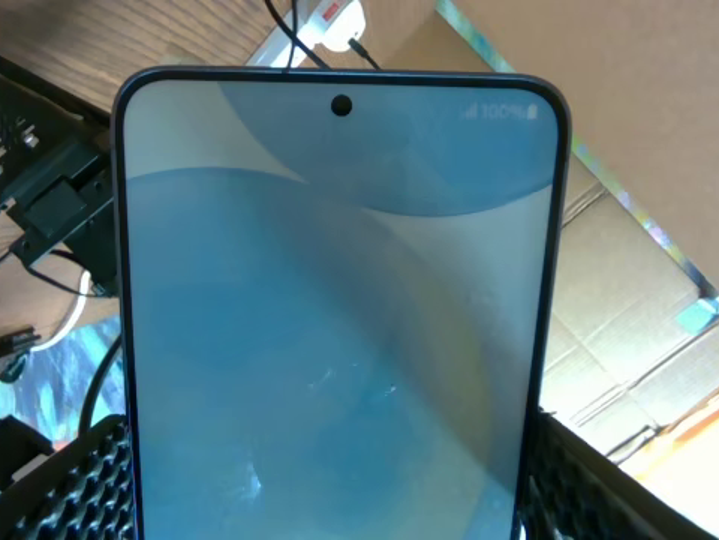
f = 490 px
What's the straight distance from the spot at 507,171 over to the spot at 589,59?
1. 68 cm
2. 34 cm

1.

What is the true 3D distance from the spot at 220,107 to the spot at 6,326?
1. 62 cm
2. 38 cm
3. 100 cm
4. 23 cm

1.

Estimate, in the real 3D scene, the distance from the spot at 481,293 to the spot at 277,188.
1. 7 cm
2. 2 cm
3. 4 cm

3.

